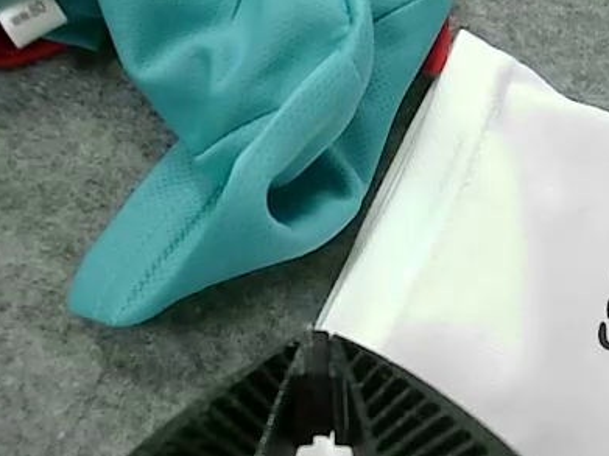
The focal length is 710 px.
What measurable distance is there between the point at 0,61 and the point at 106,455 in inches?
3.97

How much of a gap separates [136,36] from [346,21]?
1.90 inches

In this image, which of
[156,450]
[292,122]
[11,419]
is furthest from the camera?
[11,419]

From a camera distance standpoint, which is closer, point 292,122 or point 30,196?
point 292,122

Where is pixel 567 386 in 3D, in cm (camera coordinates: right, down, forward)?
(6.7, 4.0, 17.6)

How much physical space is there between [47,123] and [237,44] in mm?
57

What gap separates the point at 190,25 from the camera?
169 mm

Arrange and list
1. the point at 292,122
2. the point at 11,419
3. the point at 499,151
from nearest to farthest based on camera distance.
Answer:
the point at 292,122 < the point at 11,419 < the point at 499,151

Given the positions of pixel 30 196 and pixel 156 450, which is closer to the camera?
pixel 156 450

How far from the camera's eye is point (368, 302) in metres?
0.18

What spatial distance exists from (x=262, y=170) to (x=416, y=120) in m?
0.07

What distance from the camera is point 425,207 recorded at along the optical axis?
187mm

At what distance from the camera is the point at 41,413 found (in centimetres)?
16.7

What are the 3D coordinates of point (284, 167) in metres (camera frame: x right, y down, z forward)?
(-0.004, -0.012, 0.140)

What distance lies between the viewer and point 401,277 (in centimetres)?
18.1

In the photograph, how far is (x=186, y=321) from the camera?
0.574 ft

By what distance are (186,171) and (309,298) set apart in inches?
1.72

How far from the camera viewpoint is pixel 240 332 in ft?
0.57

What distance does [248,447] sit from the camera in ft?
0.32

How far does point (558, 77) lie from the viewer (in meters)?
0.20

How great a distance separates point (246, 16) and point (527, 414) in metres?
0.12

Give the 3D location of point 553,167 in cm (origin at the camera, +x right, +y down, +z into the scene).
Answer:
(7.0, -1.7, 19.4)

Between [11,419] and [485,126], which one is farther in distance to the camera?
[485,126]
